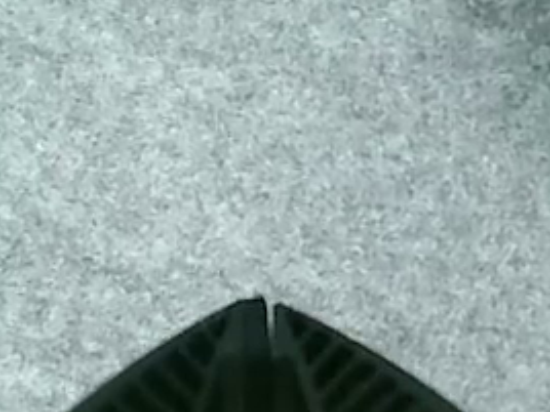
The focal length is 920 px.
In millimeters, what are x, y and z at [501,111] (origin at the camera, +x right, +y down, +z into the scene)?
(54, -22, 218)

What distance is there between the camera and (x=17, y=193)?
0.798 ft

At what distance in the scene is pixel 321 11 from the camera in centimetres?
21.9

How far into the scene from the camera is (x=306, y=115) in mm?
226

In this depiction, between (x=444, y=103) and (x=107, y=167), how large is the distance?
86mm

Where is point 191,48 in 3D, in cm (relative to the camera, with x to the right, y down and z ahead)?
(-2.0, -3.9, 22.6)

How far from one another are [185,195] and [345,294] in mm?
48

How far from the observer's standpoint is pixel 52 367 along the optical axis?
25.5 centimetres

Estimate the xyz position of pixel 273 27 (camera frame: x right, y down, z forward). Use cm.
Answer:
(0.0, -4.3, 22.1)

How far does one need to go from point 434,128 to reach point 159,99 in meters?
0.068

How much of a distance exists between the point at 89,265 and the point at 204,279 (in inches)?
1.21

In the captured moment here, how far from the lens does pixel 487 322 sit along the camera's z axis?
0.760 ft

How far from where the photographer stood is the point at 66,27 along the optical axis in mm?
230

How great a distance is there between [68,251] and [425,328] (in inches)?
3.72

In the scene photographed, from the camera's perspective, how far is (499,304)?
23.0 centimetres

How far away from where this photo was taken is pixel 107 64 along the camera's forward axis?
23.1 cm

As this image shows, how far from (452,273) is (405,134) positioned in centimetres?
3.7

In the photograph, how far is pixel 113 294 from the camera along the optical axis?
246 millimetres
